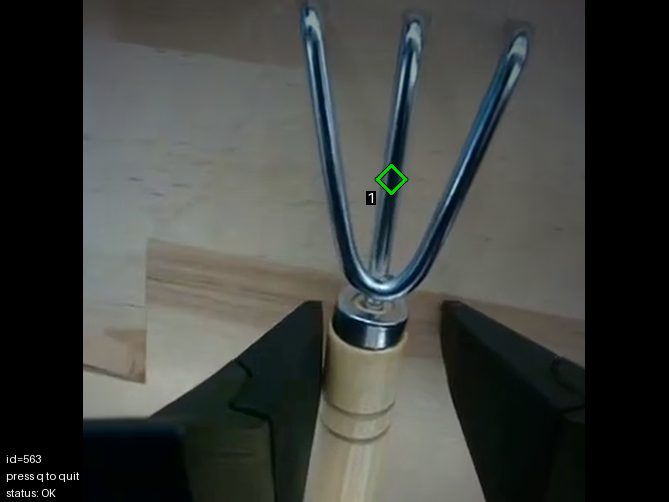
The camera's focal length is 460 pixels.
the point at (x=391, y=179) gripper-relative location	1 millimetre left, 35 millimetres up and 1 millimetre back.
